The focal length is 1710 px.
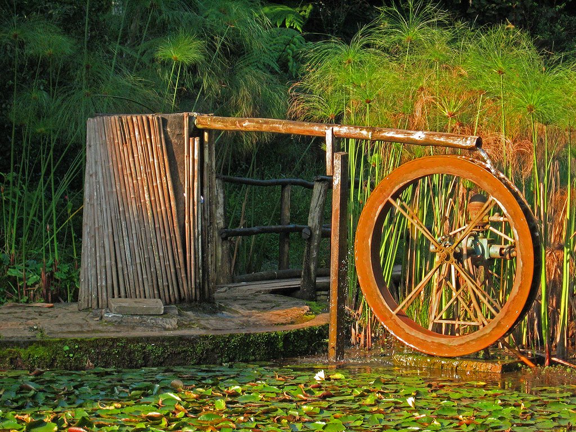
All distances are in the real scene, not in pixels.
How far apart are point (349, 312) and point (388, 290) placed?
3.73 feet

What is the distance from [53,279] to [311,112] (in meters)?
2.64

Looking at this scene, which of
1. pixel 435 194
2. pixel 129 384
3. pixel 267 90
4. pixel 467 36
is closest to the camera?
pixel 129 384

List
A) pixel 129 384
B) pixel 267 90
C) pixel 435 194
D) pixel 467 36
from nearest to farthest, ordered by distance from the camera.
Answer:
pixel 129 384 < pixel 435 194 < pixel 467 36 < pixel 267 90

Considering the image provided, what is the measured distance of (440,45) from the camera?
38.0 feet

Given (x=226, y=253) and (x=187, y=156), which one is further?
(x=226, y=253)

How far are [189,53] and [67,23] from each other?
2478 mm

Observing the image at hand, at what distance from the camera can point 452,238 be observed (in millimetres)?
11383

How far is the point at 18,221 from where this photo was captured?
54.9 ft

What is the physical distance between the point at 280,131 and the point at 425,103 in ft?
3.46

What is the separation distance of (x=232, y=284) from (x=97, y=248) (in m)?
3.43

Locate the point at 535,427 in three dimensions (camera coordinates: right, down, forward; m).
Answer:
(1.13, 0.97, 7.80)

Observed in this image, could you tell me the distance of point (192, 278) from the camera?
11.6 m

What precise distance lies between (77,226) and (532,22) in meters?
11.4

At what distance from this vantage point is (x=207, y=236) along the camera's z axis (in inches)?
464

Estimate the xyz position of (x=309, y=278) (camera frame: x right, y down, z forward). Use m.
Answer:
(0.18, 0.52, 14.27)

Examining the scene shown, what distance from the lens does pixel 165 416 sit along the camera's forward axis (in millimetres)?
7957

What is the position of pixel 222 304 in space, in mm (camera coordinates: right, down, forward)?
(-474, 641, 12344)

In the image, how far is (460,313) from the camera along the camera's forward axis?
1091 cm

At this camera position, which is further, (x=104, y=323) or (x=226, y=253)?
(x=226, y=253)

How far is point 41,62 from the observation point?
16.0 metres

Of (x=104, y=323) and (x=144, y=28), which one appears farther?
(x=144, y=28)

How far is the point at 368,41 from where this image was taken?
12367 millimetres
